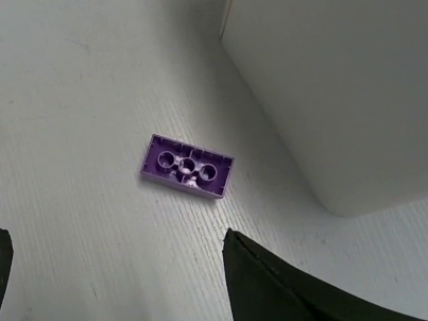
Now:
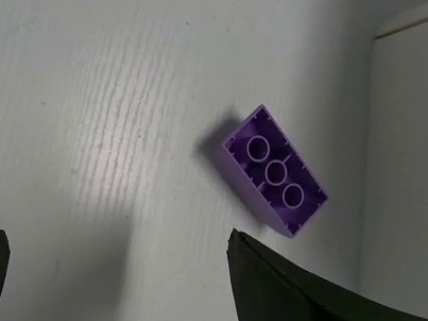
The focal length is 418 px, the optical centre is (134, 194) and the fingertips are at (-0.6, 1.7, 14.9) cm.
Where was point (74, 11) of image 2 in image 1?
[32, 153]
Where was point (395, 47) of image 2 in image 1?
[235, 33]
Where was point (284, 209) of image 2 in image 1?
[207, 184]
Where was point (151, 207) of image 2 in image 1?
[133, 230]
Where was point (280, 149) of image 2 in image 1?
[183, 150]
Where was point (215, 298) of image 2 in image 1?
[206, 261]
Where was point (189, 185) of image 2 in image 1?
[147, 203]
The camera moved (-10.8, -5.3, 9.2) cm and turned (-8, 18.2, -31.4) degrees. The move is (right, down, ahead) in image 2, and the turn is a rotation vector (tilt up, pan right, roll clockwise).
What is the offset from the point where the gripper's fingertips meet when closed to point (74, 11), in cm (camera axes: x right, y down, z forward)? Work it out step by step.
In image 1: (32, 153)
Lens distortion: small
Without the rotation = (32, 153) rotated by (8, -18.2, 31.4) degrees = (-63, -9)
Parallax in x = -63 - 74 = -137 px
Pixels from centre = -63 - 134 = -197 px
Depth = (focal length × move right - pixels from centre × move ahead) / parallax = (418 × (-10.8) - (-197) × 9.2) / (-137) = (-4514.4 - (-1812.4)) / (-137) = -2702 / (-137) = 19.7 cm
Right of the camera = (x - centre x) × depth / focal length = (74 - 134) × 19.7 / 418 = -2.8 cm
Down from the camera = (y - centre y) × depth / focal length = (11 - 194) × 19.7 / 418 = -8.6 cm
From the fingertips = (right, down, depth) - fingertips = (-2.8, -8.6, 19.7) - (-0.6, 1.7, 14.9) = (-2.2, -10.3, 4.8) cm
Between the fingers? no
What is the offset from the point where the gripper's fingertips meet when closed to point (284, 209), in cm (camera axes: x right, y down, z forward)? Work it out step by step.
In image 1: (207, 184)
Lens distortion: small
Without the rotation = (207, 184) rotated by (8, -18.2, 31.4) degrees = (90, 132)
Parallax in x = 90 - 284 = -194 px
Pixels from centre = 90 - 134 = -44 px
Depth = (focal length × move right - pixels from centre × move ahead) / parallax = (418 × (-10.8) - (-44) × 9.2) / (-194) = (-4514.4 - (-404.8)) / (-194) = -4109.6 / (-194) = 21.2 cm
Right of the camera = (x - centre x) × depth / focal length = (284 - 134) × 21.2 / 418 = 7.6 cm
Down from the camera = (y - centre y) × depth / focal length = (209 - 194) × 21.2 / 418 = 0.8 cm
From the fingertips = (right, down, depth) - fingertips = (7.6, 0.8, 21.2) - (-0.6, 1.7, 14.9) = (8.2, -0.9, 6.3) cm
Between the fingers? no
